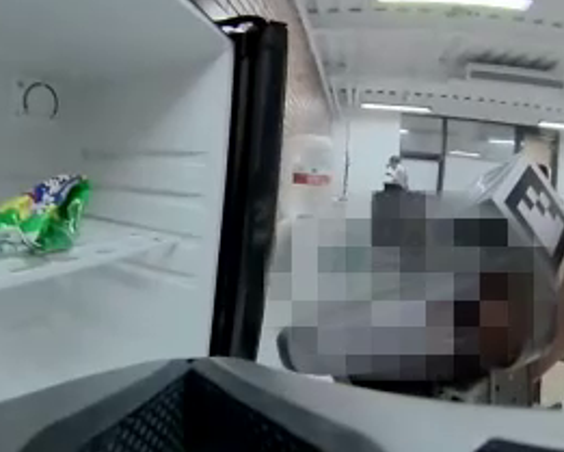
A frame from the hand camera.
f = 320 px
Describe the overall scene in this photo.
The camera looks past an open white compartment, like a fridge, with a colorful snack packet inside on the left. To the right is a bright room with ceiling lights, a pixelated area, and a black-and-white patterned marker. Part of a grey and black device runs along the bottom edge.
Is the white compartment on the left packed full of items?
No, it is mostly empty.
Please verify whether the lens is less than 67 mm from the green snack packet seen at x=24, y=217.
Nope.
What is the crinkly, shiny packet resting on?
A white shelf inside the compartment.
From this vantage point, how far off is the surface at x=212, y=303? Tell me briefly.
The surface at x=212, y=303 sits about 312 mm away.
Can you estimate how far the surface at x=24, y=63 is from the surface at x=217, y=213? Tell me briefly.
approx 251 mm
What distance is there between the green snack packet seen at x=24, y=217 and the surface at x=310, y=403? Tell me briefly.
I get 180 mm.
